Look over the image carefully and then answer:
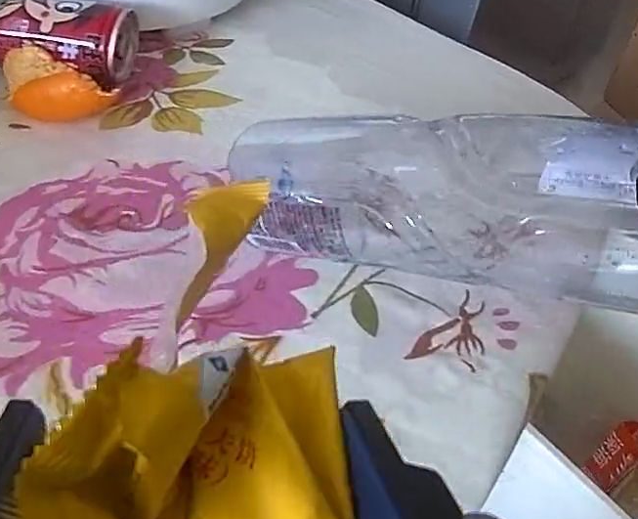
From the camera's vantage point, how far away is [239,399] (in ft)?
0.354

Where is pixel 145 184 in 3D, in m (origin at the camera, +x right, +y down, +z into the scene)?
(-0.089, -0.039, 0.301)

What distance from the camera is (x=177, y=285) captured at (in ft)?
0.862

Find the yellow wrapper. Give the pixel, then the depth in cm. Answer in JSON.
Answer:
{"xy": [204, 509], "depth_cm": 9.6}

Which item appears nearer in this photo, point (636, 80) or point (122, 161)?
point (122, 161)

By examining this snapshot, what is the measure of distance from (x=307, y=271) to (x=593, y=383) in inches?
14.66

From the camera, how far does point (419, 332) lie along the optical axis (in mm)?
273

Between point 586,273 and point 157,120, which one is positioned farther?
point 157,120

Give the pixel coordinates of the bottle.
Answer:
(458, 216)

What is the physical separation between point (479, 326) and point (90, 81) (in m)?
0.254

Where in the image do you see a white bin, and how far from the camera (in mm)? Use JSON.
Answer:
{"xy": [585, 509], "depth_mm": 300}

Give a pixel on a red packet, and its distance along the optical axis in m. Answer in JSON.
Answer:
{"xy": [619, 451], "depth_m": 0.466}

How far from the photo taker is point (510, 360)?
272 millimetres

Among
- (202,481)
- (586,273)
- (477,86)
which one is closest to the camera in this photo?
(202,481)

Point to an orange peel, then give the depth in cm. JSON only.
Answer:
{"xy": [63, 94], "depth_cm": 31.0}

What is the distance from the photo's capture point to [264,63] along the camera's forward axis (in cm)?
39.9

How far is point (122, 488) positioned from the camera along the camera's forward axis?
0.089 meters

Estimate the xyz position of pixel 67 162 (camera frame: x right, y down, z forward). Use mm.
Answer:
(-133, -53, 300)

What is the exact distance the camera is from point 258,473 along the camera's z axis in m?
0.100

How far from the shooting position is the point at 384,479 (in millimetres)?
93

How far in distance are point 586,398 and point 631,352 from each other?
0.076 metres

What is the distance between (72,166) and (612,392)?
0.490 m
